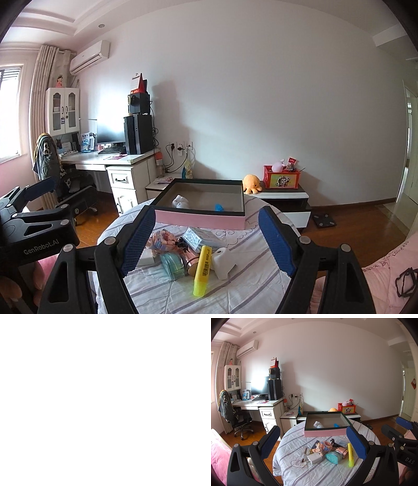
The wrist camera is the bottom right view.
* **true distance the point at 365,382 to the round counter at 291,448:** 1.92 meters
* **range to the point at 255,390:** 1.44 meters
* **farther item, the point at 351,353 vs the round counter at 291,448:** the point at 351,353
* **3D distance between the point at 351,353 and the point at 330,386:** 0.94 meters
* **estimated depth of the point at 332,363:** 1.45 meters
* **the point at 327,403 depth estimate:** 1.64 meters
